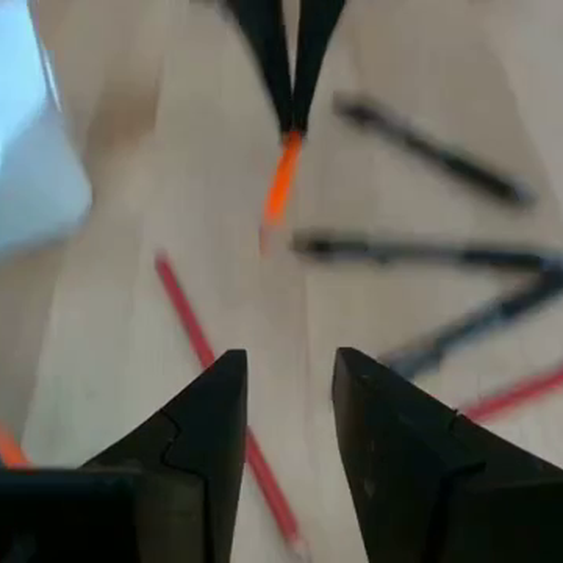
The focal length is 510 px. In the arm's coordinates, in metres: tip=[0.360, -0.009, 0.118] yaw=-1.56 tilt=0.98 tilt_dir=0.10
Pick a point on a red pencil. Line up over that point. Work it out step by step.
Red pencil: at (272, 491)
Where the gripper would land: (310, 507)
Error right in the picture ≈ -0.016 m
Error up in the picture ≈ 0.006 m
Picture right, in the arm's axes = (cos(yaw), sin(yaw)) = (cos(-1.56), sin(-1.56)) = (0.011, -1.000)
Picture up, in the arm's axes = (-sin(yaw), cos(yaw)) = (1.000, 0.011)
Move = error right · picture right + error up · picture up = -0.016 · (0.011, -1.000) + 0.006 · (1.000, 0.011) = (0.006, 0.016) m
Goal = tip + move = (0.360, -0.009) + (0.006, 0.016) = (0.366, 0.007) m
Length of the move = √(0.006² + 0.016²) = 0.017 m
Already lined up (within 0.02 m)? 0.017 < 0.02, so yes
